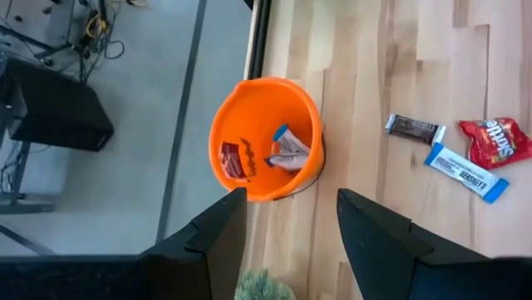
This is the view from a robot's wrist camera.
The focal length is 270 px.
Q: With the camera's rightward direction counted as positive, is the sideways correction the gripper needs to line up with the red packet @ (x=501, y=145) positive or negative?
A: Positive.
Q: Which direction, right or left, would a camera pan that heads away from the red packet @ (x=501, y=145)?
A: Left.
